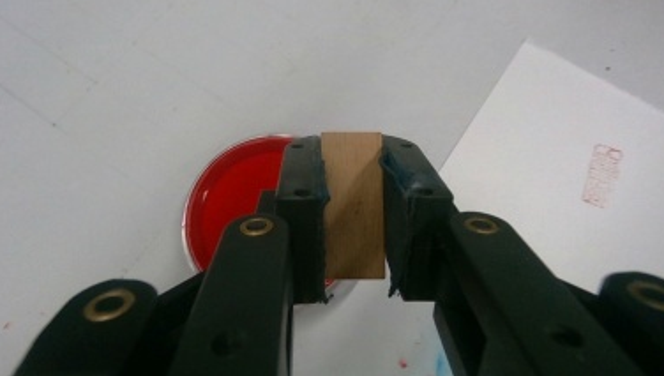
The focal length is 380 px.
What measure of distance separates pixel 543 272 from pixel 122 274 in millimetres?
170

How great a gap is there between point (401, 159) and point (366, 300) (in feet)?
0.305

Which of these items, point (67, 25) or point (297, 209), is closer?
point (297, 209)

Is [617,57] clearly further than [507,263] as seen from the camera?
Yes

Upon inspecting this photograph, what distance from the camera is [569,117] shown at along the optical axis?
0.636 ft

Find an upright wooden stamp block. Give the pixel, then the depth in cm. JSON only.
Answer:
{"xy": [354, 202], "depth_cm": 10.1}

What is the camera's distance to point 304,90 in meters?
0.199

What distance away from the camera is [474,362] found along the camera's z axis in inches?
2.72

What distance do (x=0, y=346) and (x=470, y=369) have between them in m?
0.195

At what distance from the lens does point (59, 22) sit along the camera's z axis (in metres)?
0.211

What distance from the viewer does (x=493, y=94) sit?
0.649 ft

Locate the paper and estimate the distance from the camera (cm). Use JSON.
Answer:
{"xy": [573, 149], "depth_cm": 18.9}

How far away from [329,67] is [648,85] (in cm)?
16.5

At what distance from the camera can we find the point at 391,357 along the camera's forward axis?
6.39 inches

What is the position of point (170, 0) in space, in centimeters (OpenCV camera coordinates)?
(-9.1, -10.5, 21.6)

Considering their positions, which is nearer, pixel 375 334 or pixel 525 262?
pixel 525 262

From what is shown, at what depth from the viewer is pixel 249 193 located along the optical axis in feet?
0.559

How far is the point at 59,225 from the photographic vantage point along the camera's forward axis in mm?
178

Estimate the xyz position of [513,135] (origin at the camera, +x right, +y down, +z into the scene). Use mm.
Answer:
(90, -26, 191)
